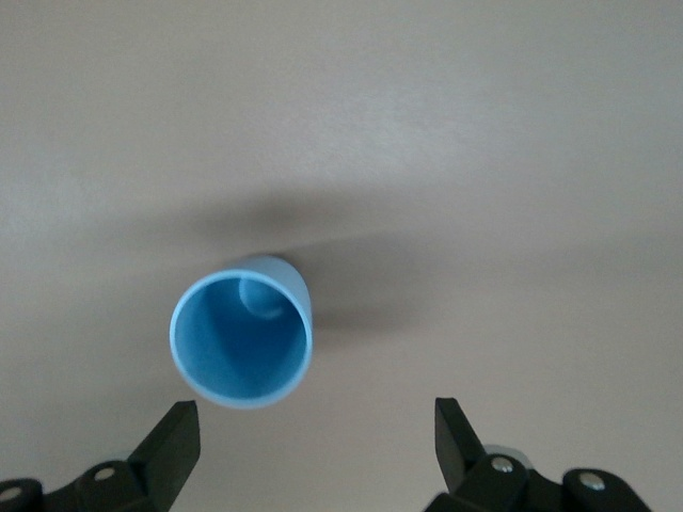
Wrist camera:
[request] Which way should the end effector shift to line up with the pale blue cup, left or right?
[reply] left
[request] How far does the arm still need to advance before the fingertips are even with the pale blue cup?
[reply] around 15.7 cm
